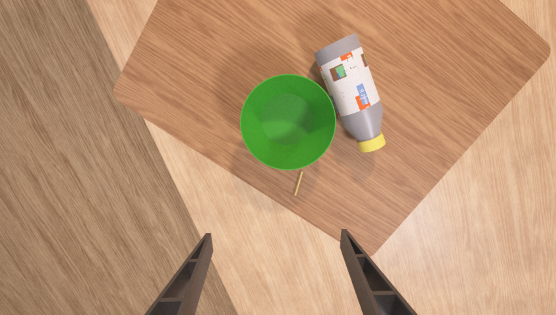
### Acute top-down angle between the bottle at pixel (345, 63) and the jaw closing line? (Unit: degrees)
67 deg.

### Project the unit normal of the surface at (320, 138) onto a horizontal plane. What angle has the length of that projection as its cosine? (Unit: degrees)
23 deg.

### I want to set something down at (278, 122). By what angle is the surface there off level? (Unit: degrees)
0 deg.

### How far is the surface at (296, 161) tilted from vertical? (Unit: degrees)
21 deg.

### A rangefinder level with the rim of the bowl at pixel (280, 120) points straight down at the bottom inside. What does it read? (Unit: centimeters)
4.3 cm.

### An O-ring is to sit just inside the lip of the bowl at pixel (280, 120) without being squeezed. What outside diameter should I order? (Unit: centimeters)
10.0 cm.

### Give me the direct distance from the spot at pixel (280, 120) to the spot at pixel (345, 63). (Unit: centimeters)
9.9 cm.

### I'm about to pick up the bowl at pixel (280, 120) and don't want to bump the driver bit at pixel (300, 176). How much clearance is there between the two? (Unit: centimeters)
3.6 cm.

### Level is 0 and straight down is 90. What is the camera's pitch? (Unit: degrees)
76 deg.

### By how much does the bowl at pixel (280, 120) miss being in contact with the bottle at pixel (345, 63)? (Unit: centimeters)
1.2 cm.

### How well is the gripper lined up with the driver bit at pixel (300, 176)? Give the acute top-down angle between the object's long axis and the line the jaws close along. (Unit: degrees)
74 deg.

